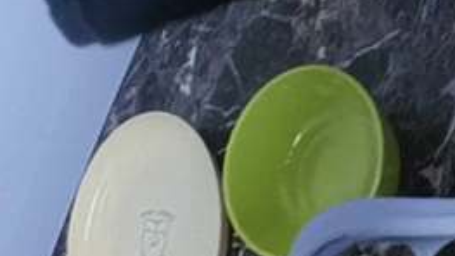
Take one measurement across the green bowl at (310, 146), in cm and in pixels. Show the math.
Physical size ≈ 10.6 cm
Opposite edges: (225, 204), (376, 109)
Size in pixels = √((376 - 225)² + (204 - 109)²) = 178 px
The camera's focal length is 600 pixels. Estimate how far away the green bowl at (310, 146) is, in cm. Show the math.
Depth = focal length · physical size / size in pixels = 600 · 10.6 / 178 = 35.7 cm
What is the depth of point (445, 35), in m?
0.350
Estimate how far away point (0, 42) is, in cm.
50.8
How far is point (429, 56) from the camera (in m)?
0.353
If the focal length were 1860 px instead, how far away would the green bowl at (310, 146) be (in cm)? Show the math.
Depth = focal length · physical size / size in pixels = 1860 · 10.6 / 178 = 110.8 cm
